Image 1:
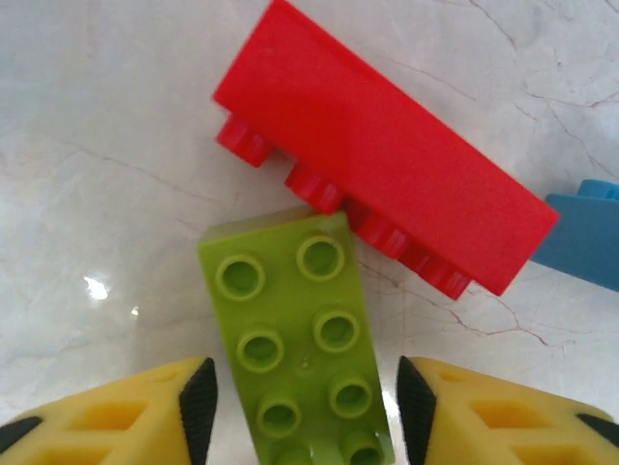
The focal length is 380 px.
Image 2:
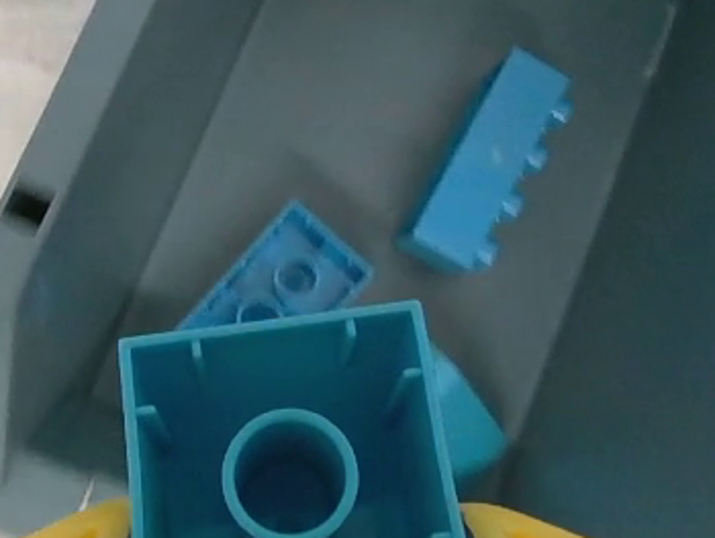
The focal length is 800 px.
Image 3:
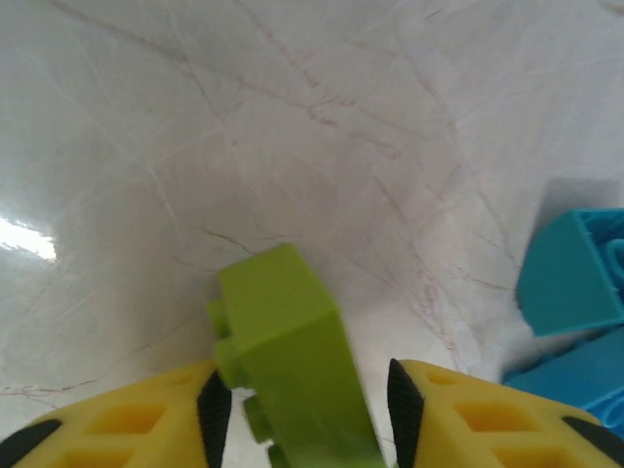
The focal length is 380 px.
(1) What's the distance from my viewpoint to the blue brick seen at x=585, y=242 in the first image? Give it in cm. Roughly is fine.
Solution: about 9 cm
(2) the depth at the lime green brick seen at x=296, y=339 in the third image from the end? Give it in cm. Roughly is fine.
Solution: about 8 cm
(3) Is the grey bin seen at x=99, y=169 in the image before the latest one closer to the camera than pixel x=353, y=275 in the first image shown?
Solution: no
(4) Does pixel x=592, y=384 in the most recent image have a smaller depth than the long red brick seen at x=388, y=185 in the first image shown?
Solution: no
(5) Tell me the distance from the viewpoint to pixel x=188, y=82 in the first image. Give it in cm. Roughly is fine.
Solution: about 9 cm
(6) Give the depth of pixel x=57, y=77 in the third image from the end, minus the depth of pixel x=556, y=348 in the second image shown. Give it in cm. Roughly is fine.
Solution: -17 cm
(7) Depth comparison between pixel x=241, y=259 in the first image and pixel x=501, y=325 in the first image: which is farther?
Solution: pixel x=501, y=325 in the first image
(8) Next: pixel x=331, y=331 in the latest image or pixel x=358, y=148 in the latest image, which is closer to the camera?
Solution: pixel x=331, y=331 in the latest image
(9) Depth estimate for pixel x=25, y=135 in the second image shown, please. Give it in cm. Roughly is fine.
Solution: about 25 cm
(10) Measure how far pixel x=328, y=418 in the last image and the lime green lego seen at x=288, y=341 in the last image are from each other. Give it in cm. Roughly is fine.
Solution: about 2 cm
